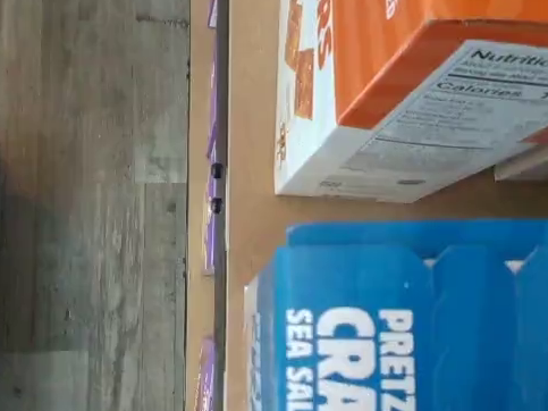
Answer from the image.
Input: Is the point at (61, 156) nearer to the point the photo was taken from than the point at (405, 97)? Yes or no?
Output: no
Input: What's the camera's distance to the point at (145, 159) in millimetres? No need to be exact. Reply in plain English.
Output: Close to 1067 mm.
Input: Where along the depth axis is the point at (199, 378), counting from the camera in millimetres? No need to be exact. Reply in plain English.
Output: Roughly 944 mm.
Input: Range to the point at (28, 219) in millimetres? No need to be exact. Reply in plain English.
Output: I'd say 1026 mm.
